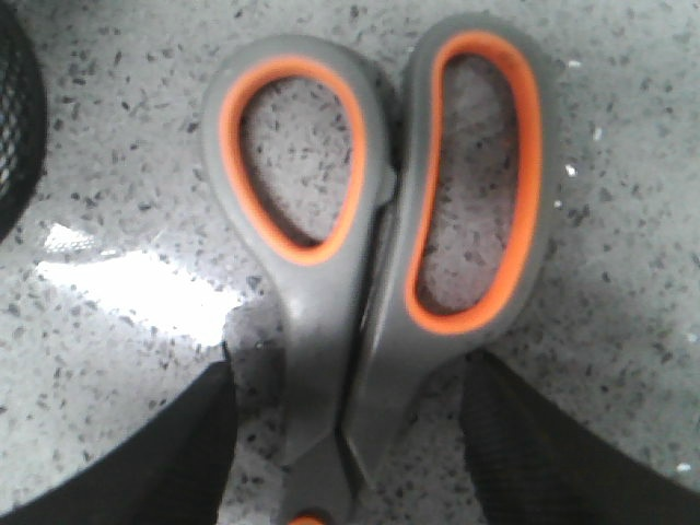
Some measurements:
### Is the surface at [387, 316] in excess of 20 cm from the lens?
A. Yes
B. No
B

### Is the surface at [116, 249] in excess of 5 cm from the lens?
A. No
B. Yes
B

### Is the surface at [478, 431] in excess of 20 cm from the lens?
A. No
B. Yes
A

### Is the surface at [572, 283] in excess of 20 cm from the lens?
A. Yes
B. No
B

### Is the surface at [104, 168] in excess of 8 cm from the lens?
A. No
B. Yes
B

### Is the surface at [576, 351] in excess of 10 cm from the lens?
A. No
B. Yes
B

